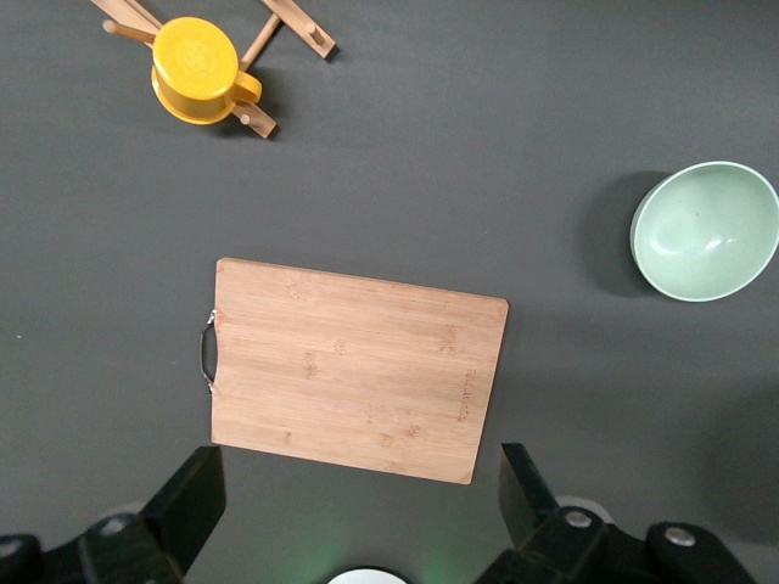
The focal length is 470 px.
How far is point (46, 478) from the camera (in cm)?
63.6
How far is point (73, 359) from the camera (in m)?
0.587
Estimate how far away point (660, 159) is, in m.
0.483
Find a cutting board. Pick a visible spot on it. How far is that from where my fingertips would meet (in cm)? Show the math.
Where the fingertips would meet: pixel (363, 475), depth ≈ 16.4 cm
Cutting board: pixel (345, 370), depth ≈ 55.3 cm
Ahead = object depth − fingertip depth = 55.3 − 16.4 = 38.9 cm
Right of the fingertips ≈ -4.6 cm
Down from the fingertips ≈ 2.4 cm
Straight-line distance = √(ahead² + right² + down²) = √(38.9² + (-4.6)² + 2.4²) = 39.2 cm
